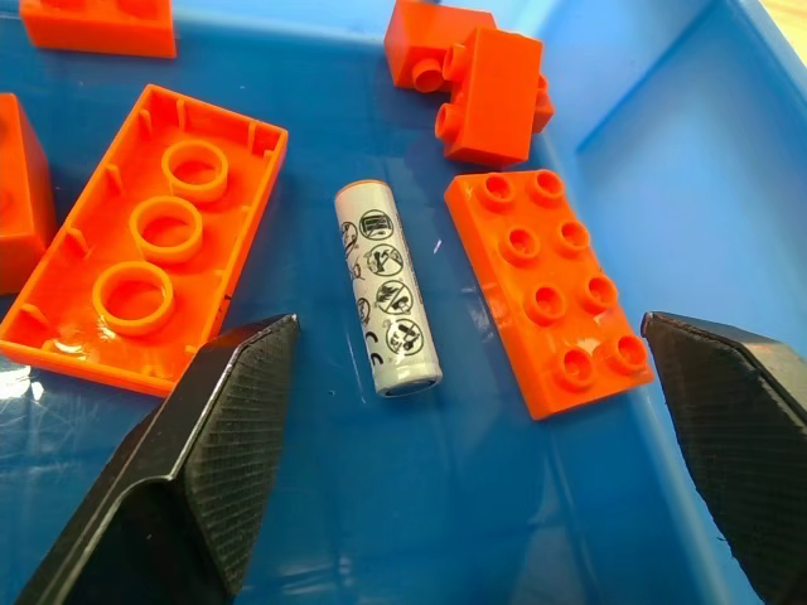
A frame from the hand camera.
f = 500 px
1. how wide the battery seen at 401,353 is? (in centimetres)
1.3
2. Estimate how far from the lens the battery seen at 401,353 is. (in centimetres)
9.8
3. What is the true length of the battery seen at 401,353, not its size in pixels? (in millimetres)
48
